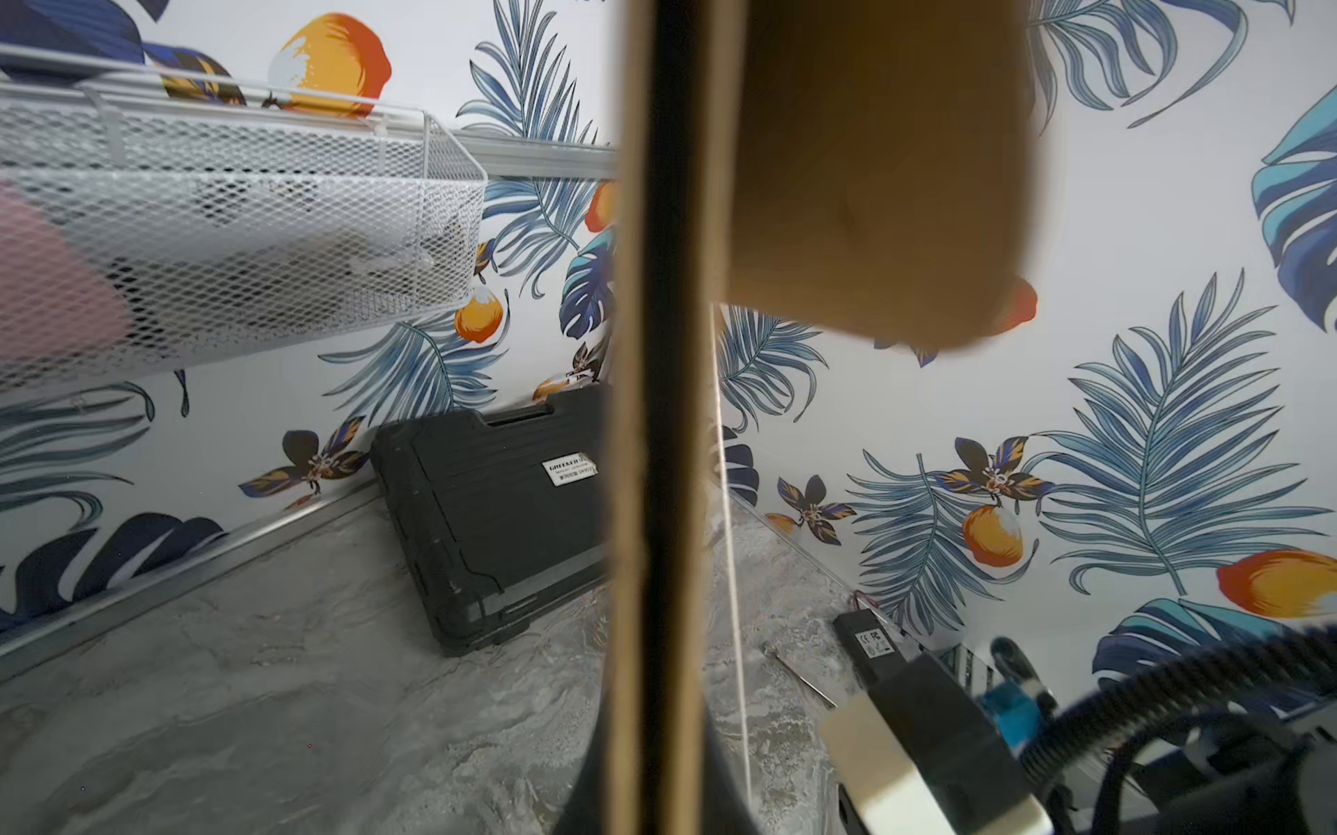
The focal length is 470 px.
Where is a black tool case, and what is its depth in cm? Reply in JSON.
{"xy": [498, 529], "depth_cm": 51.9}
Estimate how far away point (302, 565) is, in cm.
49.4
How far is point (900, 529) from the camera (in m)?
0.733
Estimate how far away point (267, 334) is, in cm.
29.6
